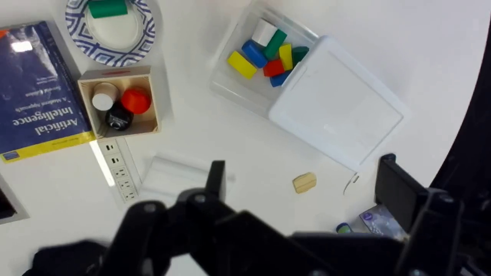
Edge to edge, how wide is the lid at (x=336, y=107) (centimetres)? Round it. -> 21 cm
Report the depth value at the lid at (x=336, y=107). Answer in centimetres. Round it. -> 65 cm
